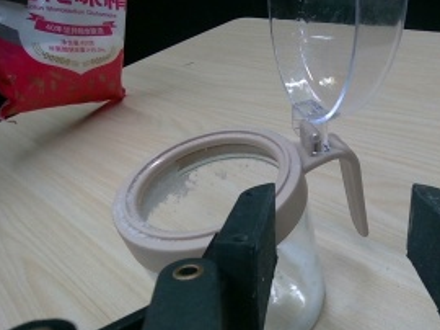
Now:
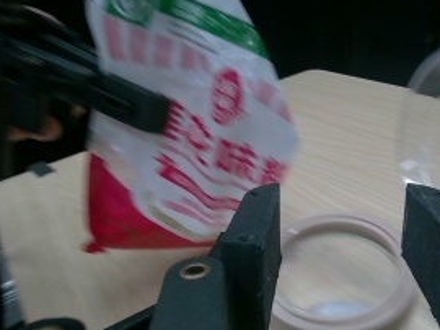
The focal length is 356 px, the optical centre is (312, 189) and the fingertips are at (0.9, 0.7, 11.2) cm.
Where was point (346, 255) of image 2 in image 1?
[241, 181]
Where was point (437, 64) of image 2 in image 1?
out of view
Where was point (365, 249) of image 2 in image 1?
[262, 172]
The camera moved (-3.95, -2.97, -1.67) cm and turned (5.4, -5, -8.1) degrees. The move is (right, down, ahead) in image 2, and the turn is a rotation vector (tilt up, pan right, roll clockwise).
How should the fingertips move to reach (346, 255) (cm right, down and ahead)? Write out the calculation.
In image 1: (241, 181)
Lens distortion: small
Without the rotation = (241, 181) rotated by (-5.4, 5, 8.1) degrees = (272, 207)
Parallax in x = 272 − 346 = -74 px
Pixels from centre = 272 − 312 = -40 px
Depth = (focal length × move right − pixels from centre × move ahead) / parallax = (356 × (-3.95) − (-40) × (-1.67)) / (-74) = (-1406.2 − 66.8) / (-74) = -1473 / (-74) = 19.9 cm
Right of the camera = (x − centre x) × depth / focal length = (346 − 312) × 19.9 / 356 = 1.9 cm
Down from the camera = (y − centre y) × depth / focal length = (255 − 189) × 19.9 / 356 = 3.7 cm
Offset = (right, down, depth) − fingertips = (1.9, 3.7, 19.9) − (0.9, 0.7, 11.2) = (1.0, 3.0, 8.7) cm
Between the fingers? no
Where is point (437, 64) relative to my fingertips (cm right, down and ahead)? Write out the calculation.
In image 1: out of view, so can't triangulate
Estimated depth ≈ 15.8 cm
Right of the camera = (x − centre x) × depth / focal length = (437 − 312) × 15.8 / 356 = 5.5 cm
Down from the camera = (y − centre y) × depth / focal length = (64 − 189) × 15.8 / 356 = -5.5 cm
Offset = (right, down, depth) − fingertips = (5.5, -5.5, 15.8) − (0.9, 0.7, 11.2) = (4.6, -6.2, 4.6) cm
Between the fingers? no
